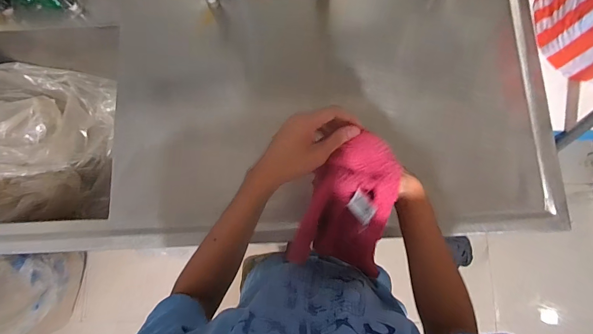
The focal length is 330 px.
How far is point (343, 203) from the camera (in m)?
0.381
